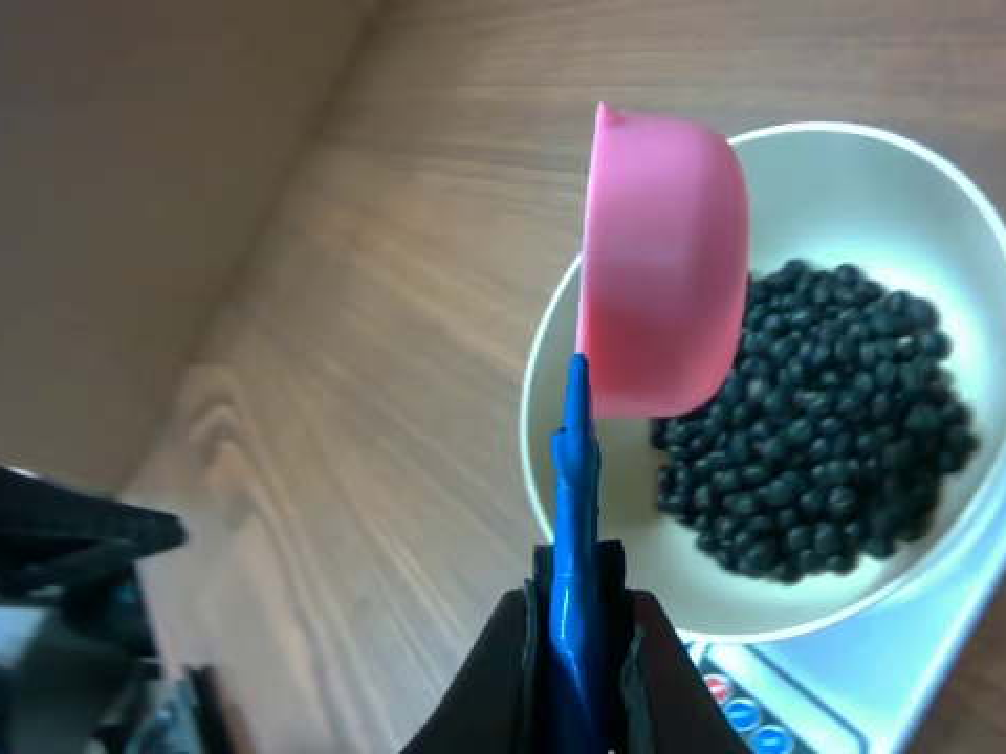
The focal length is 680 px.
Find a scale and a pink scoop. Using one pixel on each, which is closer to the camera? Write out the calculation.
Scale: pixel (826, 692), depth: about 23.6 cm
Pink scoop: pixel (667, 202), depth: about 13.6 cm
Comparison: 13.6 < 23.6
Answer: pink scoop
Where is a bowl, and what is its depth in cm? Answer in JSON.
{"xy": [864, 200], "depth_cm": 22.7}
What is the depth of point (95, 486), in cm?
83.0
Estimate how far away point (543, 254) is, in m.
0.452
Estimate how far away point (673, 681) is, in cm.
6.8
